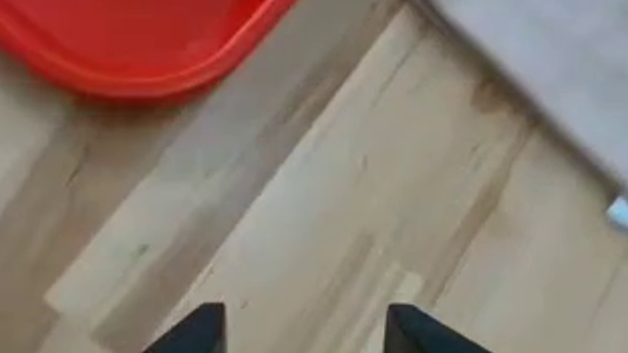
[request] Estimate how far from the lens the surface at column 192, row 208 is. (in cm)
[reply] Around 28.1cm
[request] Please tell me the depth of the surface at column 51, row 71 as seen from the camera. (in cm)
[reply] Around 24.9cm
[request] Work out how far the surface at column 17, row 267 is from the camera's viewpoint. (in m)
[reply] Around 0.248m
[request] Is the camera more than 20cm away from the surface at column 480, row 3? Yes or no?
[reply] Yes
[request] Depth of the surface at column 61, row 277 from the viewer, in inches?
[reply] Around 10.0in
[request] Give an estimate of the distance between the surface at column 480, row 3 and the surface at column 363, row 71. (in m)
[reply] Around 0.077m
